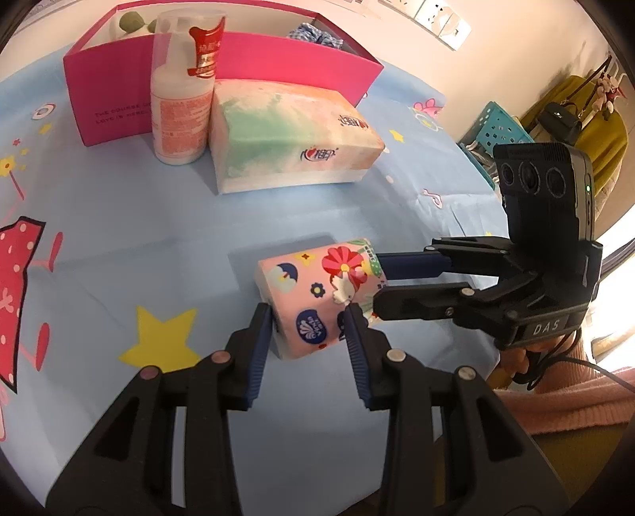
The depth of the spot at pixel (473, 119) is sixty-one centimetres.
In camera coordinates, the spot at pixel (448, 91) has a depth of forty-seven centimetres.
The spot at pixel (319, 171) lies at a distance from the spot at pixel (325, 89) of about nine centimetres.
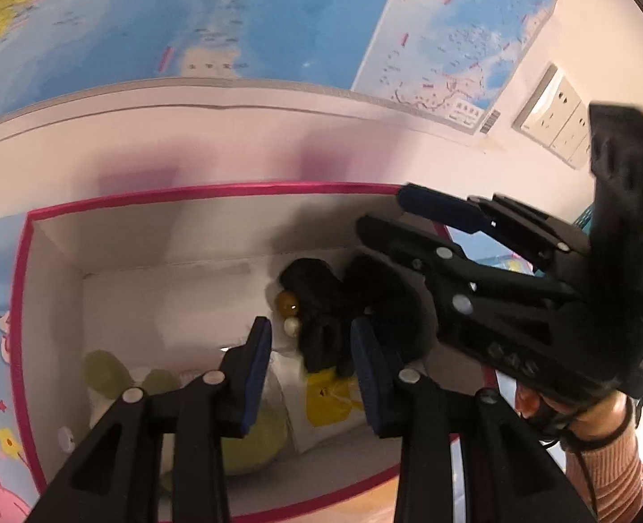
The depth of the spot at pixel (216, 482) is four centimetres.
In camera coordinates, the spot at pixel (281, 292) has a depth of twenty-one centimetres.
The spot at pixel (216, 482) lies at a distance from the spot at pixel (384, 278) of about nineteen centimetres.
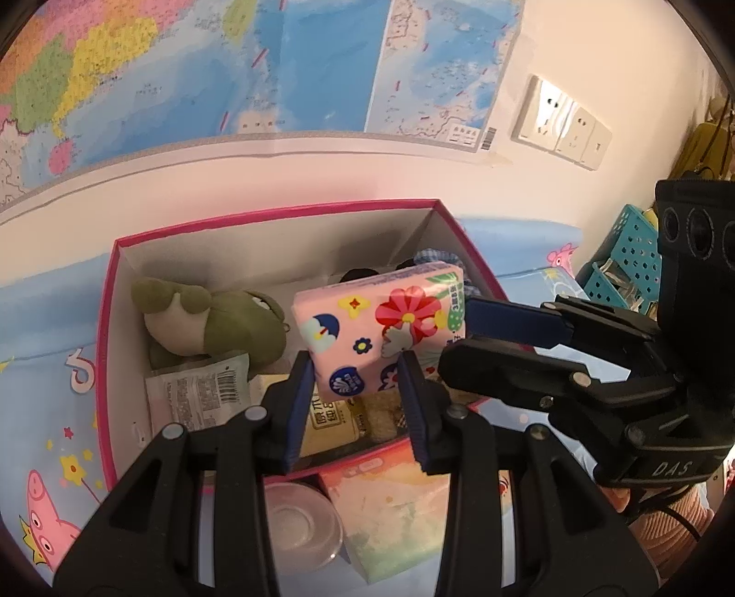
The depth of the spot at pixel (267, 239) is twenty-one centimetres.
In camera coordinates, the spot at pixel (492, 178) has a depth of twenty-nine centimetres.
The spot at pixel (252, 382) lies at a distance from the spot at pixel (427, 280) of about twelve centimetres.
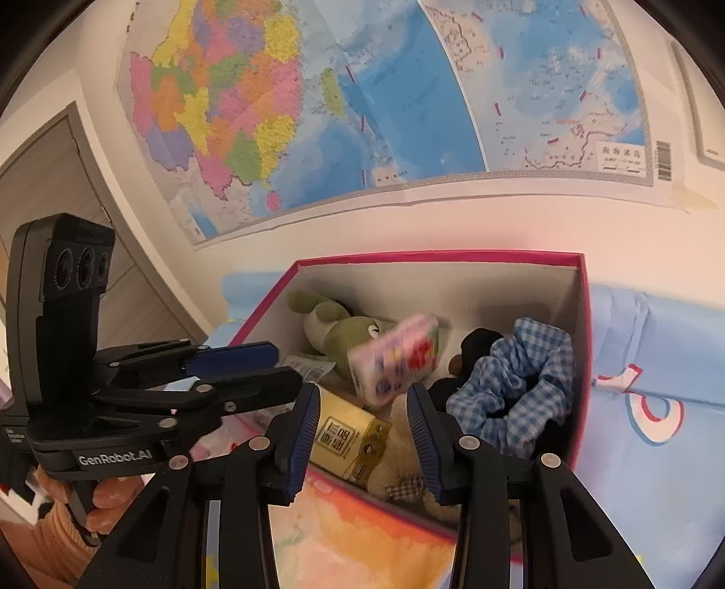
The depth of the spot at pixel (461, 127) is fifteen centimetres.
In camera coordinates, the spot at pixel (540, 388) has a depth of eleven centimetres.
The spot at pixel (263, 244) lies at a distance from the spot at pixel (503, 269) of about thirty-seven centimetres.
